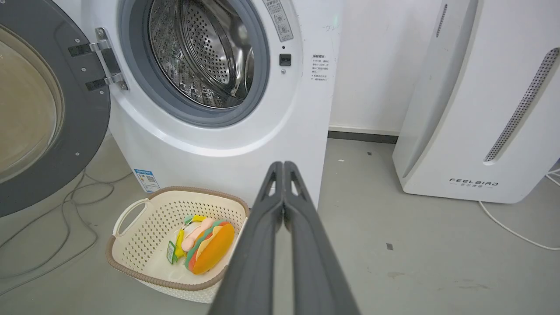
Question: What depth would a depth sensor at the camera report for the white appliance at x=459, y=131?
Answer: The camera is 22.0 inches from the white appliance at x=459, y=131.

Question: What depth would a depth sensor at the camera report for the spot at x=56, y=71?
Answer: The camera is 15.8 inches from the spot at x=56, y=71.

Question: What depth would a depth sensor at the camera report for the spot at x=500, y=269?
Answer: The camera is 20.9 inches from the spot at x=500, y=269.

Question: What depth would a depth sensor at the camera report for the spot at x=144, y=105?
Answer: The camera is 21.6 inches from the spot at x=144, y=105.

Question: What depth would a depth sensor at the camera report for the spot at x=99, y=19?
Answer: The camera is 17.4 inches from the spot at x=99, y=19.

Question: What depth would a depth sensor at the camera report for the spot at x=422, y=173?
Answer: The camera is 26.7 inches from the spot at x=422, y=173.

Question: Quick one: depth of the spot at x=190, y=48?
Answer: 31.6 inches.

